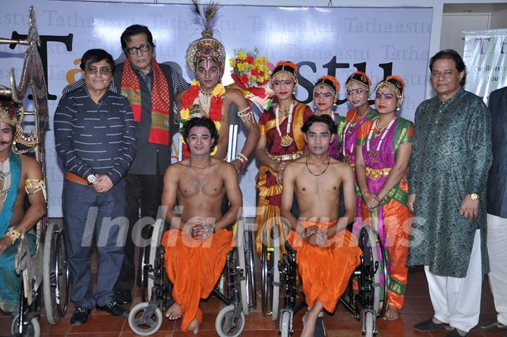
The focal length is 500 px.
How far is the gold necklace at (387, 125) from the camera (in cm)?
359.2
